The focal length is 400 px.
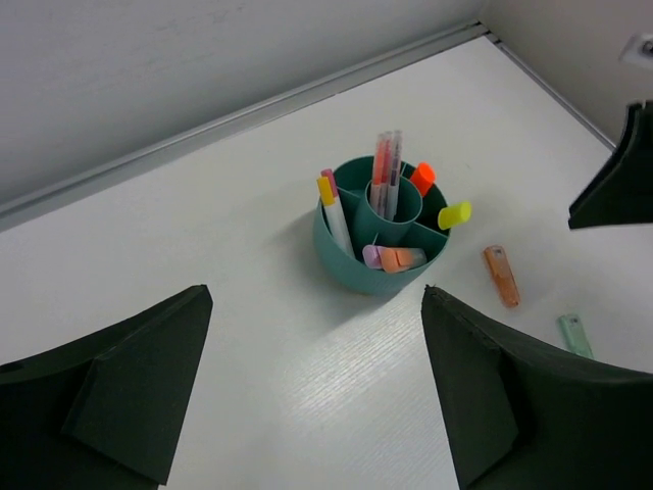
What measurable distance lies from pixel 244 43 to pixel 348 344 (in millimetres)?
422

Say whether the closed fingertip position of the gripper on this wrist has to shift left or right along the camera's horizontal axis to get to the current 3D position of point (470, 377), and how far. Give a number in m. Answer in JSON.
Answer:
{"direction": "right", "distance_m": 0.042}

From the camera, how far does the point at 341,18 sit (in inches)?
24.31

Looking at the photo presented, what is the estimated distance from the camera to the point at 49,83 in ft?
1.393

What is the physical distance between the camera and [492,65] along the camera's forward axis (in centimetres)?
74.6

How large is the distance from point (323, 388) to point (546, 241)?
1.276 ft

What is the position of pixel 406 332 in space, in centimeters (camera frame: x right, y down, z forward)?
(9.1, 10.4, 47.8)

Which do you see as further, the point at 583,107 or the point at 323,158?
the point at 583,107

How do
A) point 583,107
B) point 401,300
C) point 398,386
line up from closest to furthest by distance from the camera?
point 398,386 < point 401,300 < point 583,107

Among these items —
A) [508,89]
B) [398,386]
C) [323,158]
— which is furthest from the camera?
[508,89]

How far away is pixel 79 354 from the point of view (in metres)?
0.083

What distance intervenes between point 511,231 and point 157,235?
480 millimetres

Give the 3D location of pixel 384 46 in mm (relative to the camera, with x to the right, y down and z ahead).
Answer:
(100, -368, 737)

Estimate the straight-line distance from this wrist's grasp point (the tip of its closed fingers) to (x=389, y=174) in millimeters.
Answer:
283

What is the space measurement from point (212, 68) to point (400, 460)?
53.6 cm

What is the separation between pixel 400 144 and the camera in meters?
0.393

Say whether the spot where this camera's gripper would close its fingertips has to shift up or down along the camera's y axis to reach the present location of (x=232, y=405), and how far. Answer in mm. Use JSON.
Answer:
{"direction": "down", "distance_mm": 146}

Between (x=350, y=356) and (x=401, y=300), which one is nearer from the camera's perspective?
(x=350, y=356)

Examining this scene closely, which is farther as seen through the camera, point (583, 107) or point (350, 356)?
point (583, 107)

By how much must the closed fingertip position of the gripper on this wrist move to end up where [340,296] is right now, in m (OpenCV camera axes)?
(0.019, 0.043, 0.335)

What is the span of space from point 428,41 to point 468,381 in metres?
0.817

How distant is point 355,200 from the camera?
441 millimetres

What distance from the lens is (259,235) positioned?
50.1 cm

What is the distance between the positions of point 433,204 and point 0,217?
1.676ft

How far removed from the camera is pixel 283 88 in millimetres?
655

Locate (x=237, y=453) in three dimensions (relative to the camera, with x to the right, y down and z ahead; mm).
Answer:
(-91, 205, 390)

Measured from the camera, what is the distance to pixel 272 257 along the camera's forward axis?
1.609 ft
